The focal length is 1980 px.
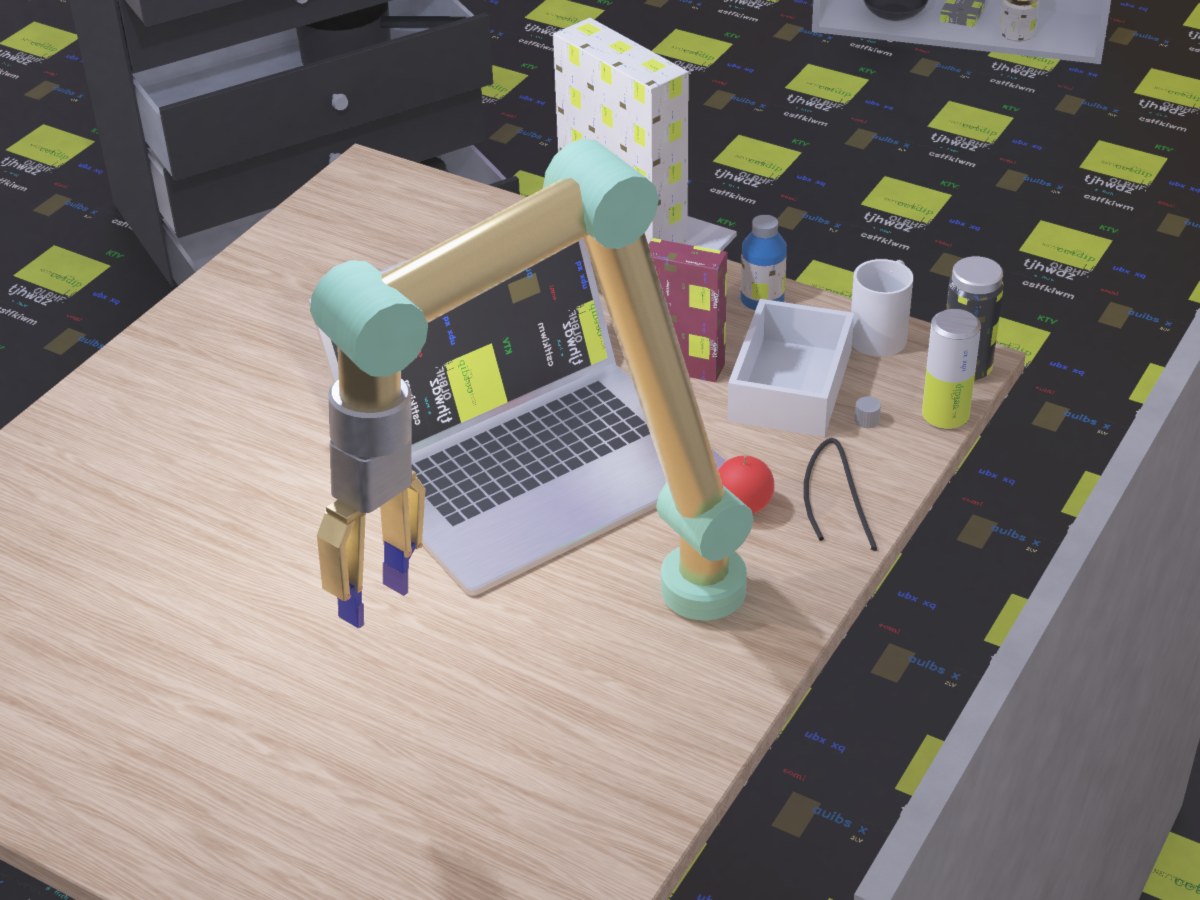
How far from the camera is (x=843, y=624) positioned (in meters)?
1.998

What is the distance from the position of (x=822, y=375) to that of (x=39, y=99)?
2384mm

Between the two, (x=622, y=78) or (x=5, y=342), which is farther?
(x=5, y=342)

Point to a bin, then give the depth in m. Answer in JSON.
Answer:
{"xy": [790, 367], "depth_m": 2.300}

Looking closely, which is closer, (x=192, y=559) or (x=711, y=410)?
(x=192, y=559)

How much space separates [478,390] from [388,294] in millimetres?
679

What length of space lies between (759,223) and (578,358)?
27.4 centimetres

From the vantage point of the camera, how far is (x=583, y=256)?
2.247 m

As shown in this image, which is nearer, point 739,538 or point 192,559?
point 739,538

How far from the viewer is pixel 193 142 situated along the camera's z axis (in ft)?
10.761

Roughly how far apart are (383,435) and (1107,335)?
2104mm

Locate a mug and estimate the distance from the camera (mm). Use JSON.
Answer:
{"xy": [881, 307], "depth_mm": 2270}

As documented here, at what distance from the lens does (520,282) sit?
7.253 feet

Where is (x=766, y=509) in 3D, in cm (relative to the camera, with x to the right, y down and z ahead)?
(17.8, 6.4, 212.1)

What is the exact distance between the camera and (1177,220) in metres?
3.668

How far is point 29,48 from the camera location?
167.70 inches

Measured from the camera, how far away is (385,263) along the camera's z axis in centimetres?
248.2

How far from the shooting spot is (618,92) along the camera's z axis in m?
2.188

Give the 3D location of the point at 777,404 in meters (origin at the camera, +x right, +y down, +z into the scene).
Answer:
(0.197, -0.050, 2.198)
